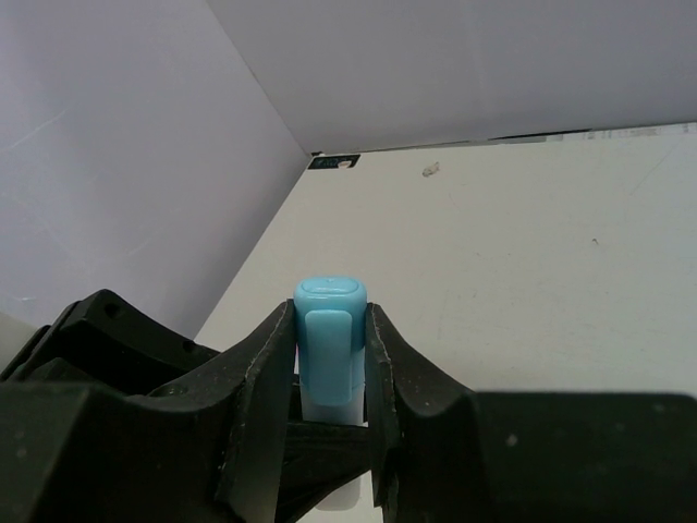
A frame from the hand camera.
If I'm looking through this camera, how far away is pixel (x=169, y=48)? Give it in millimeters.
618 mm

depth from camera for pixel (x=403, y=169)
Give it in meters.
0.682 m

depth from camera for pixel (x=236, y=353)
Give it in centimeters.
9.8 cm

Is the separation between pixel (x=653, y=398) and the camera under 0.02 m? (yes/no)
no

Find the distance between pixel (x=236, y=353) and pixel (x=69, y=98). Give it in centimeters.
58.4 cm

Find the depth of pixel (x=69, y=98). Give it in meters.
0.525 m

